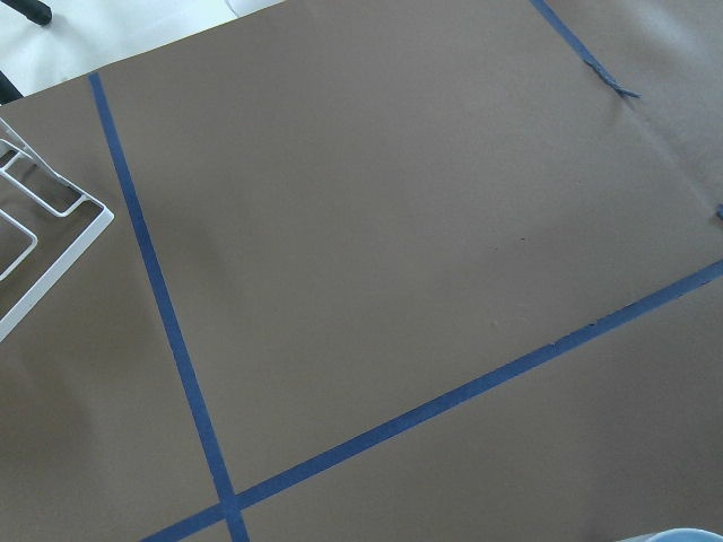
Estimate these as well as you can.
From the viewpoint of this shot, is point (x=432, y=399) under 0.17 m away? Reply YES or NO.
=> NO
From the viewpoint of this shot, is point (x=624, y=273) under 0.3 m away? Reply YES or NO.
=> NO
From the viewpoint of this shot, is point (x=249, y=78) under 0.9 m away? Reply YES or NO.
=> YES
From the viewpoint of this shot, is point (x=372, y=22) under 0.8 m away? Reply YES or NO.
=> YES
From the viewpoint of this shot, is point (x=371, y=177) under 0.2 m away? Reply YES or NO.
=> NO
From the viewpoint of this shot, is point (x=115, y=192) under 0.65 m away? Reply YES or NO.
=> YES
